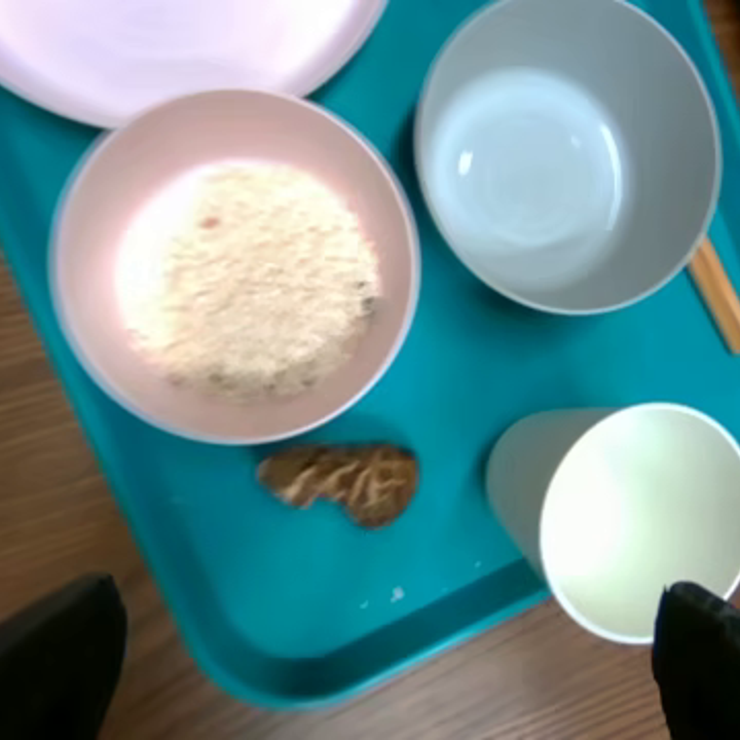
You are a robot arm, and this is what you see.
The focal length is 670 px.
Horizontally speaking, does the cup near (621, 486) need to move left or right to be in the middle of the image? left
If the goal is clearance from the brown food scrap near (360, 475), is the correct sideways move for the gripper right or left? right
When the pale pink dish near (206, 130) is moved to the cup near (621, 486), does it go right or left in the photo? right
